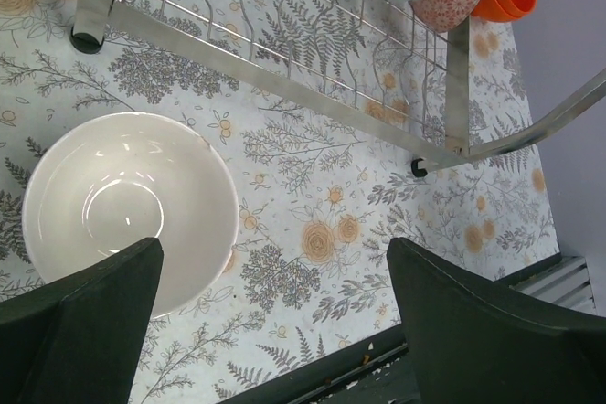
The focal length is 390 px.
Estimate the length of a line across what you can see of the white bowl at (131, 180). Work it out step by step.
True span ~ 11.5 cm
Edge pixels: (32, 175), (234, 241)
Span in the image = sqrt((234 - 32)**2 + (241 - 175)**2) = 213 px
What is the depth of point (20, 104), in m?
0.273
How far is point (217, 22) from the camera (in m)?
0.366
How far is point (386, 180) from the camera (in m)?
0.454
